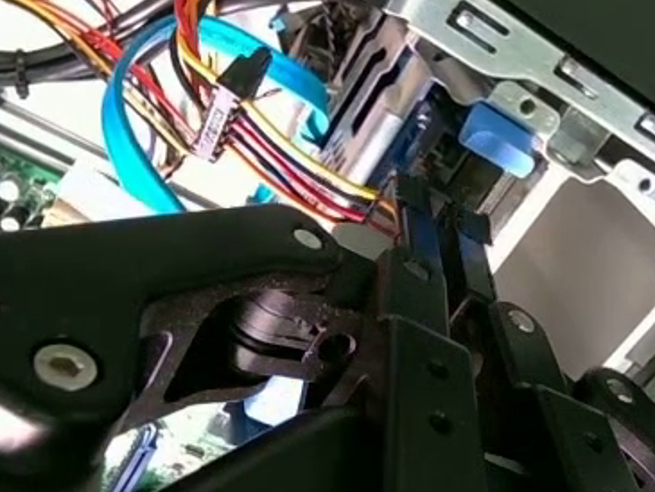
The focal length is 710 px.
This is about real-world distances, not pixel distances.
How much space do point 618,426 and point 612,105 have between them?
68 millimetres

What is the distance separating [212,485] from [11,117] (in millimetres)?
276

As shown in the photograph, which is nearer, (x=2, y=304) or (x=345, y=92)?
(x=2, y=304)

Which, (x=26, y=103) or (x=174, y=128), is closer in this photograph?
(x=174, y=128)

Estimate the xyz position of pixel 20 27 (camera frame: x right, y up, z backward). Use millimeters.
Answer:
(-120, 85, -292)

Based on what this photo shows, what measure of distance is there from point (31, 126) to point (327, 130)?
0.484 feet

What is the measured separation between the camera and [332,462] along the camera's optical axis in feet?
0.261

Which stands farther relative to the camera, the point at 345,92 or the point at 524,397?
the point at 345,92

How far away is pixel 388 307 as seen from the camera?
105mm

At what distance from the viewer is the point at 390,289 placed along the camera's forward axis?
110mm

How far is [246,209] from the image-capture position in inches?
4.37

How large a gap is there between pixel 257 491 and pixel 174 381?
3.4 centimetres

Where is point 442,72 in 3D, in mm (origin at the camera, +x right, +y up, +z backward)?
(27, 40, -165)

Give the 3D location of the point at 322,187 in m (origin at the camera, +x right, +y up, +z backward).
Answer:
(-0.001, 0.013, -0.160)

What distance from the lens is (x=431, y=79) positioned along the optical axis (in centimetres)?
16.7

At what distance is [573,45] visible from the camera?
13.5 centimetres

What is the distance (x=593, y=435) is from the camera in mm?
91

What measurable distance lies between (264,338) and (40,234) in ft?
0.123

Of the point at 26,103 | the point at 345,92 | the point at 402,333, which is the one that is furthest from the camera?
the point at 26,103

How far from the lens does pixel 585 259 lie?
239 millimetres

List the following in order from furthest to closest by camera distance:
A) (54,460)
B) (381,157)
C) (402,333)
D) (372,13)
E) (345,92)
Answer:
1. (372,13)
2. (345,92)
3. (381,157)
4. (402,333)
5. (54,460)

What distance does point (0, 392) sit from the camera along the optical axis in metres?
0.066
